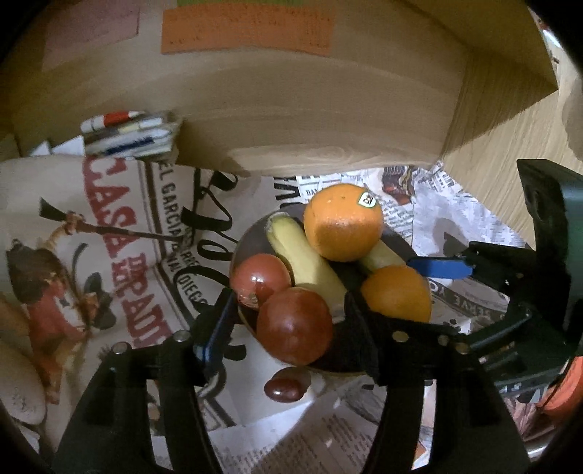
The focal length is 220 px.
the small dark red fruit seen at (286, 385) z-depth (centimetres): 12.5
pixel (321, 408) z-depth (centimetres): 12.5
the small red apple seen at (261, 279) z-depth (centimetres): 15.6
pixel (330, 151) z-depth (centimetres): 32.3
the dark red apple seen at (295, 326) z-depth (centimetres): 11.7
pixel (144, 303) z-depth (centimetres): 16.5
